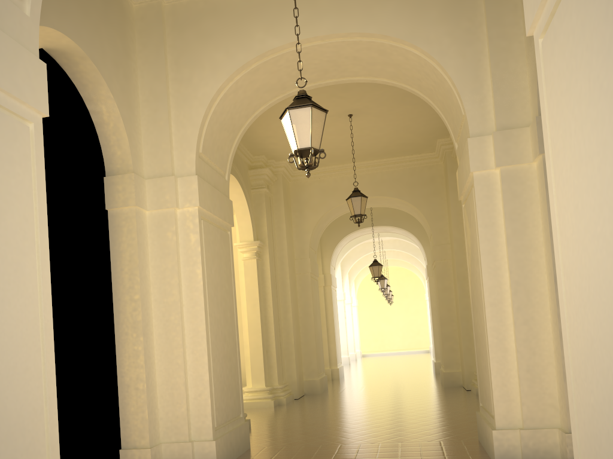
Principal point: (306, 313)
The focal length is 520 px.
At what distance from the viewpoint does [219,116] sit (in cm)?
754

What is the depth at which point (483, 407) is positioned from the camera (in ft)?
24.4

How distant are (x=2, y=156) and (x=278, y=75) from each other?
4989 millimetres

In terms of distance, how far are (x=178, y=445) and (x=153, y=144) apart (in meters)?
4.07

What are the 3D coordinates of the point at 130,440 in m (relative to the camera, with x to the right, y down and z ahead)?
(-2.27, 1.64, 6.76)

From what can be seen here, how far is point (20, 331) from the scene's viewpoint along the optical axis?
3654mm

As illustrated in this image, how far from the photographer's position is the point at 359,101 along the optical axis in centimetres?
1113

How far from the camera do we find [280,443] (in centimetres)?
856

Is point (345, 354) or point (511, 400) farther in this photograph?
point (345, 354)

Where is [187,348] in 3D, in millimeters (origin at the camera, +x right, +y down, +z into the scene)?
(-1604, 475, 7078)

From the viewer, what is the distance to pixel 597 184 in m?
2.55

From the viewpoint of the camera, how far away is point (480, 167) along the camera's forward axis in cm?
640

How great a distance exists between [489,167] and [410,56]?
6.34ft

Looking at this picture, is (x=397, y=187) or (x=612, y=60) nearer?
(x=612, y=60)

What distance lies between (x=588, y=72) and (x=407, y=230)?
17.1m

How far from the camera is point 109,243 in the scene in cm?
690

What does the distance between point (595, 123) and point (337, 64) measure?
19.2ft

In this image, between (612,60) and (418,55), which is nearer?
(612,60)

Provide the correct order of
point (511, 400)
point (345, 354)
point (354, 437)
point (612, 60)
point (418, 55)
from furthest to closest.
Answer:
point (345, 354), point (354, 437), point (418, 55), point (511, 400), point (612, 60)

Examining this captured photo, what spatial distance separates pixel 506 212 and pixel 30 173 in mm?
5038

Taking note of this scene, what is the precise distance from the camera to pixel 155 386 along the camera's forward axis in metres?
6.99

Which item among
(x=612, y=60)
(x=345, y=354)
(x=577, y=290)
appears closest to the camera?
(x=612, y=60)

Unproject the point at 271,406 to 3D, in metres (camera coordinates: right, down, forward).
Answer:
(-0.88, 2.35, 13.11)
